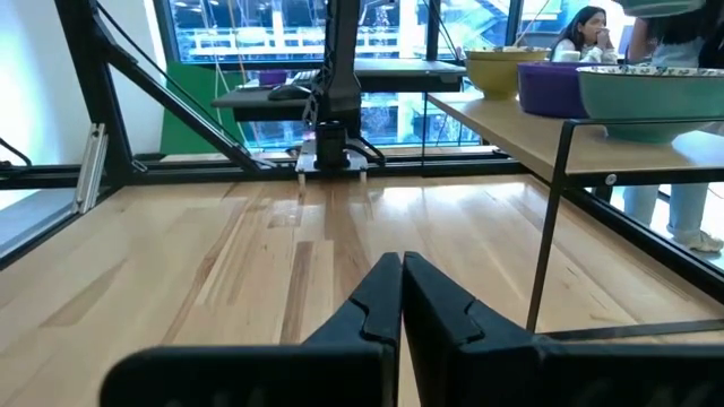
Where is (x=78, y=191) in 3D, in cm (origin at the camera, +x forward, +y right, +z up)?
(52.8, -42.1, 1.6)

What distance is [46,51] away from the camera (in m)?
2.180

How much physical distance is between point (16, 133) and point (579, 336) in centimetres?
280.4

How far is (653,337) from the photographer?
0.303 meters

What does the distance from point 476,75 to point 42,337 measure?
561 mm

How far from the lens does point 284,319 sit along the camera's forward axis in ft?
1.066

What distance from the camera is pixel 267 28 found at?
115.94 inches

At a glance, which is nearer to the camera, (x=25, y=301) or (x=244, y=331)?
(x=244, y=331)

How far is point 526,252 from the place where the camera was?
0.425 metres

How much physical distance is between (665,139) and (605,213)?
21.8 cm

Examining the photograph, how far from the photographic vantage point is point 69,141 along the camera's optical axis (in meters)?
2.353

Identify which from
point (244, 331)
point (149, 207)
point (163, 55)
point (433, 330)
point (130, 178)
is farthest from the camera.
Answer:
point (163, 55)

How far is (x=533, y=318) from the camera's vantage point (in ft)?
0.956

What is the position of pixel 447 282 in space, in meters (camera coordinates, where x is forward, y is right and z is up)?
(0.083, 0.018, -0.018)

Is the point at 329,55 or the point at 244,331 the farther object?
the point at 329,55

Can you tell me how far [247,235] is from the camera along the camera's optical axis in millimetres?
467

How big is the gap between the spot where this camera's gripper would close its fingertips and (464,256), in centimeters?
32.9

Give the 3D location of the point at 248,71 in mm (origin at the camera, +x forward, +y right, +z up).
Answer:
(2900, -956, 1039)

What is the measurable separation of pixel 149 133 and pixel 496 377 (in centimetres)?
303.0

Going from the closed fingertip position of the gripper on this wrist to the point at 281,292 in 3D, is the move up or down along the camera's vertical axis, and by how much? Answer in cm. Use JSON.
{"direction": "down", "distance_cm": 6.9}

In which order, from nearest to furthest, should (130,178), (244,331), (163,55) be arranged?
(244,331)
(130,178)
(163,55)

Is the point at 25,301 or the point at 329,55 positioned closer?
the point at 25,301

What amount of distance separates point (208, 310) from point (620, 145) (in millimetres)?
385

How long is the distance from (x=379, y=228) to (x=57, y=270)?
1.193 ft

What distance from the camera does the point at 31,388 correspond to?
260 millimetres

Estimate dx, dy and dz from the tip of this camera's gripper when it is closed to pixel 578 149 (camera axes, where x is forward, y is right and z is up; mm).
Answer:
(179, 154, 60)

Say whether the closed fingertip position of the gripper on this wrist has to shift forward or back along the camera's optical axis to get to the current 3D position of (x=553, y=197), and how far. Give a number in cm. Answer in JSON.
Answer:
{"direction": "forward", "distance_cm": 13.9}
